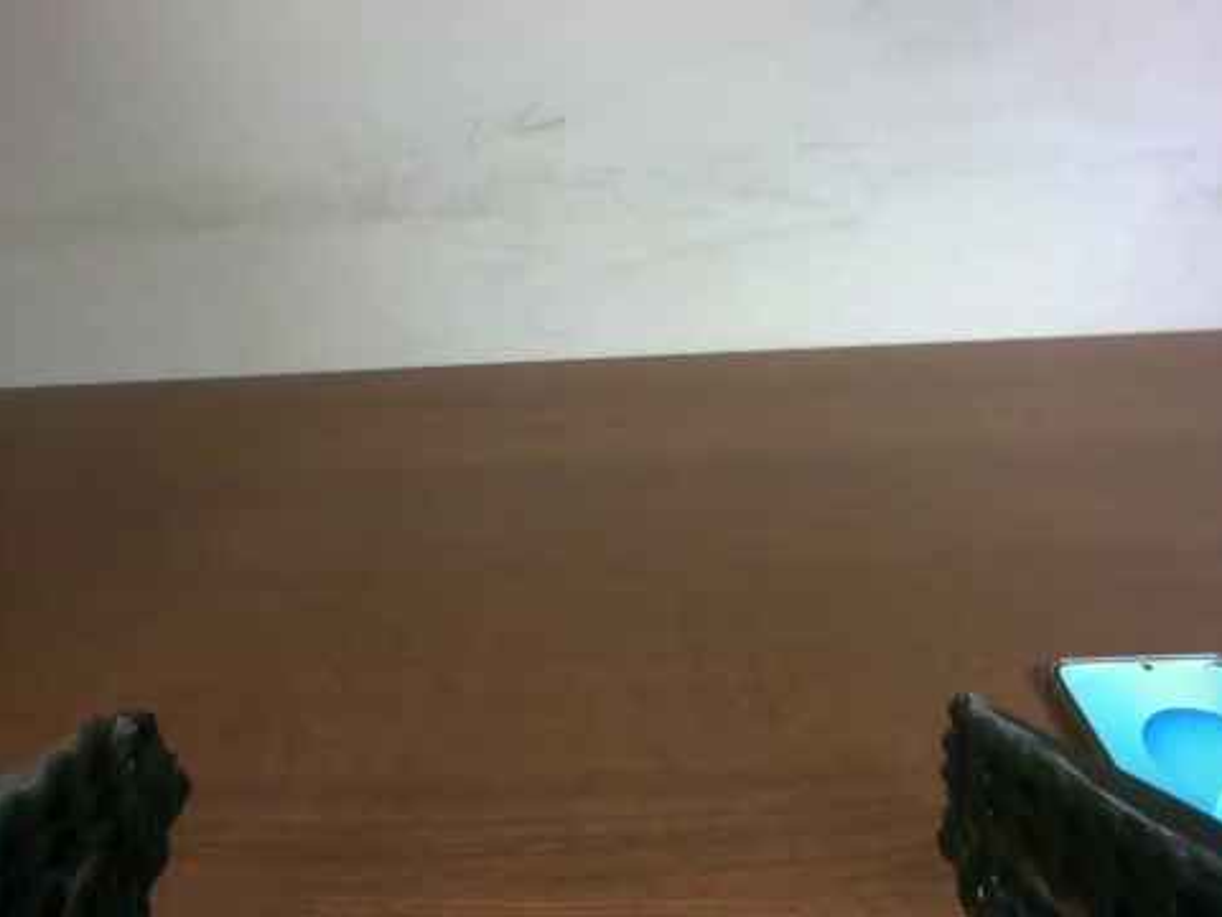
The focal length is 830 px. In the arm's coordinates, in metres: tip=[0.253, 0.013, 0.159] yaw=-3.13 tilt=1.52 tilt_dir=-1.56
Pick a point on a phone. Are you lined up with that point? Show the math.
Phone: at (1179, 714)
Where the gripper would land if it went straight down: below the image
Offset right in the image ≈ 0.212 m
Offset up in the image ≈ 0.145 m
Image right, in the arm's axes = (cos(yaw), sin(yaw)) = (cos(-3.13), sin(-3.13)) = (-1.000, -0.012)
Image up, in the arm's axes = (-sin(yaw), cos(yaw)) = (0.012, -1.000)
Move = offset right × image right + offset up × image up = 0.212 × (-1.000, -0.012) + 0.145 × (0.012, -1.000) = (-0.210, -0.148) m
Goal = tip + move = (0.253, 0.013) + (-0.210, -0.148) = (0.043, -0.135) m
Distance to move = √((-0.210)² + (-0.148)²) = 0.257 m
Lined up (within 0.02 m)? 0.257 ≥ 0.02, so no
